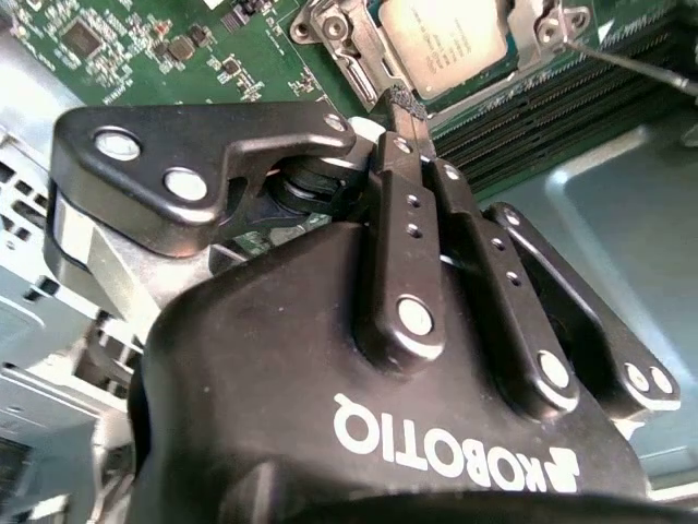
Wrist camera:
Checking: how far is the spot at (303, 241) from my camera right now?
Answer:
76 millimeters.
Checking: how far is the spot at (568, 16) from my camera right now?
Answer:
169 millimeters.
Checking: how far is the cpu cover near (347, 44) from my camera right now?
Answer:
170 millimeters.
